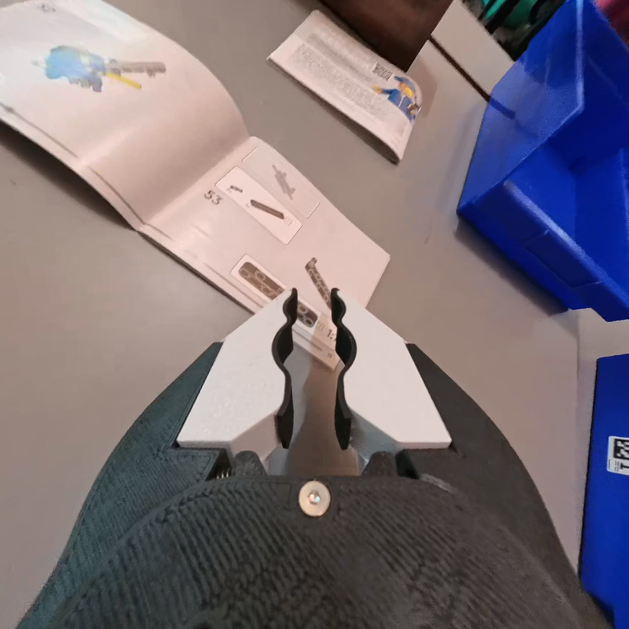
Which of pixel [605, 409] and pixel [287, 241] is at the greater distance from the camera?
pixel [605, 409]

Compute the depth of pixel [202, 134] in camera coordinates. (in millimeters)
155

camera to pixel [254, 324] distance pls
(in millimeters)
103

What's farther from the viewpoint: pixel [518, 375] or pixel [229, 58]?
pixel [518, 375]

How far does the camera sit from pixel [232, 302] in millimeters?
150

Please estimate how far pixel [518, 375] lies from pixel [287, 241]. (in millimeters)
235

